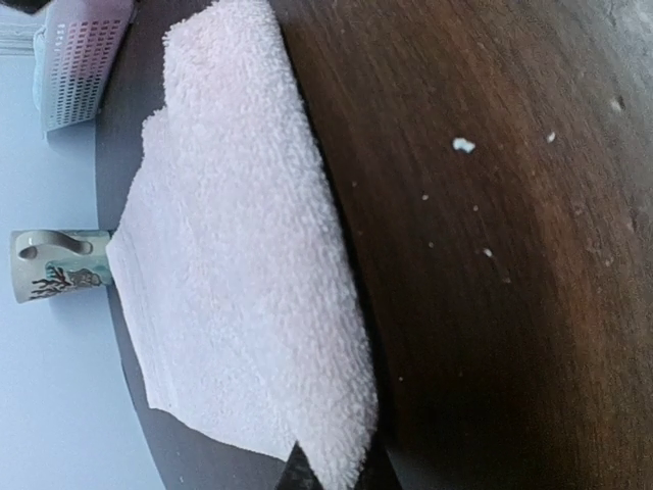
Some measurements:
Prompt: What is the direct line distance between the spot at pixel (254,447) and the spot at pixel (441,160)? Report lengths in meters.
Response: I'd say 0.136 meters.

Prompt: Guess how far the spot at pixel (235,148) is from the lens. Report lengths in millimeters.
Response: 89 millimeters, roughly.

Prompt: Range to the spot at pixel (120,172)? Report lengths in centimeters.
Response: Close to 31.5 centimeters.

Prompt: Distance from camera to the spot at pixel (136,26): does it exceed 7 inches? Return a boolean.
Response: True

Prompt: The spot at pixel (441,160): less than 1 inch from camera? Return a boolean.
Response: False

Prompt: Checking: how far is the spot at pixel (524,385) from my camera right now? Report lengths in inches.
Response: Looks like 2.5 inches.

